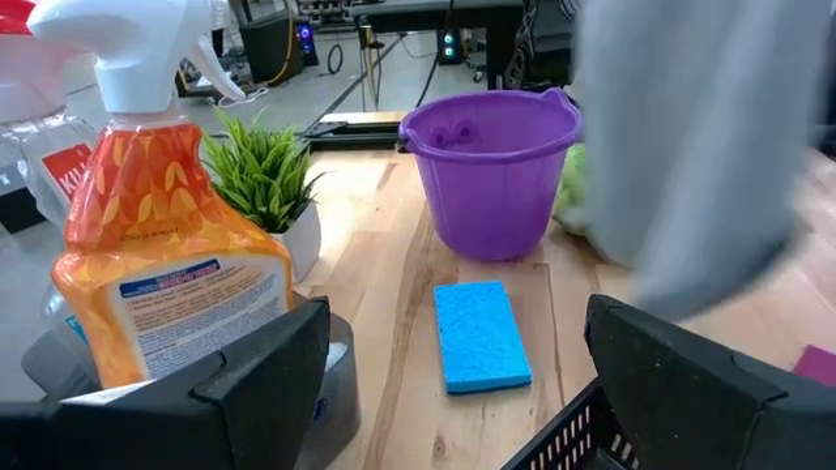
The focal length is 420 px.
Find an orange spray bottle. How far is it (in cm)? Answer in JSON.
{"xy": [173, 272], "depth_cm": 20.9}
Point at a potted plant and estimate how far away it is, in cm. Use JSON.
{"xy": [259, 161], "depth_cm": 36.8}
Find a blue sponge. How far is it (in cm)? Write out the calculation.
Pixel: (483, 351)
Opposite edges: (441, 341), (516, 331)
Span in pixels = sqrt((516 - 441)**2 + (341 - 331)**2) = 76 px
True span ~ 6.0 cm
Distance from the camera = focal length * true span / span in pixels = 420 * 6.0 / 76 = 33.2 cm
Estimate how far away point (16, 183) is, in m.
2.349
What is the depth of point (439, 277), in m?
0.417
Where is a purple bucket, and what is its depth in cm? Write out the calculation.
Pixel: (489, 139)
Opposite edges: (485, 93), (508, 259)
Span in pixels = sqrt((508 - 485)**2 + (259 - 93)**2) = 168 px
True span ~ 18.0 cm
Distance from the camera = focal length * true span / span in pixels = 420 * 18.0 / 168 = 45.0 cm
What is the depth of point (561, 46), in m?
0.553
